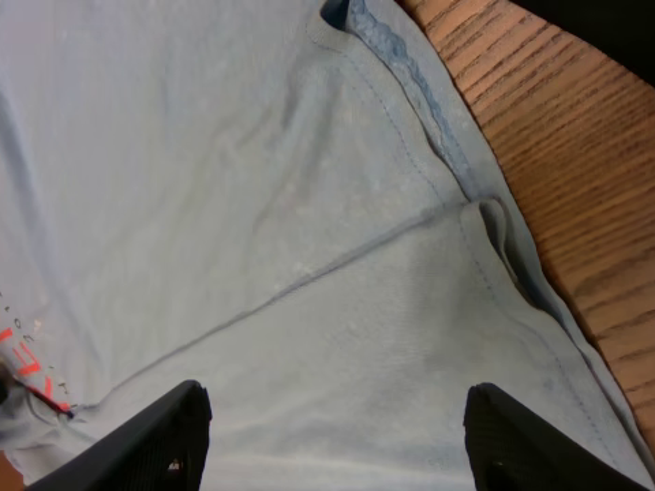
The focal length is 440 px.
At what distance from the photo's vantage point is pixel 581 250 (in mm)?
148

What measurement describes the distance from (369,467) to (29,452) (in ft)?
1.625

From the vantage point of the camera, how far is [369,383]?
0.220 m

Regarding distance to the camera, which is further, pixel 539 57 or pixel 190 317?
pixel 190 317

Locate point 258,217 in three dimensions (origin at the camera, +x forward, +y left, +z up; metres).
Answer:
(0.213, 0.033, 0.013)

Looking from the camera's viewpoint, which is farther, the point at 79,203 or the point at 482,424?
the point at 79,203

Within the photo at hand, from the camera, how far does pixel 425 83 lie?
15.2 cm

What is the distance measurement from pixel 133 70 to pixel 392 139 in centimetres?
13.7

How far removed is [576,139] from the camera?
0.446 feet

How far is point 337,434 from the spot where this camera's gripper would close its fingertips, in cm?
16.8

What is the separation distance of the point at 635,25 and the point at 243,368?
24.1 cm

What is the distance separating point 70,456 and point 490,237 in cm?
50.6

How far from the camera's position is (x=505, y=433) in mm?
74

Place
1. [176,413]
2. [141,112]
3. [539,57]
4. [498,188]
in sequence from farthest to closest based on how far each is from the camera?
[141,112], [498,188], [539,57], [176,413]

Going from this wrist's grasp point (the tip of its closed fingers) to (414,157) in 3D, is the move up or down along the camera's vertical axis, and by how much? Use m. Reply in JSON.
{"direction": "up", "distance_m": 0.067}

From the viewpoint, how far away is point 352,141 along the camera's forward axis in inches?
6.84

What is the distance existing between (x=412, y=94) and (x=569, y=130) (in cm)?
5.2

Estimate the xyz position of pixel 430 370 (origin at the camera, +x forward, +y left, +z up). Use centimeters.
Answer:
(19.9, -4.7, -5.6)

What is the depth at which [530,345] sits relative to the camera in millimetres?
170

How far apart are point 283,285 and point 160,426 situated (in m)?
0.151

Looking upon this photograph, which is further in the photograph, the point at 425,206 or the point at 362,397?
the point at 362,397

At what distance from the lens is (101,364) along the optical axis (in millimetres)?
354

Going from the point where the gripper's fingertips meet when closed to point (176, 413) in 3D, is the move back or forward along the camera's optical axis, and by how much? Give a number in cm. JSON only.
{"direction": "back", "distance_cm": 1.7}

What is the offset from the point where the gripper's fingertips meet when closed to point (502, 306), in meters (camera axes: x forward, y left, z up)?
(0.074, -0.066, 0.011)

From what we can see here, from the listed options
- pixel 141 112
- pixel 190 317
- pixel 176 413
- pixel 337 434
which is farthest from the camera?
pixel 190 317

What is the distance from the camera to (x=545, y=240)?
0.152 metres

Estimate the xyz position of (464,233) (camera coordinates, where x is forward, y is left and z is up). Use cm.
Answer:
(16.5, -5.2, 0.4)
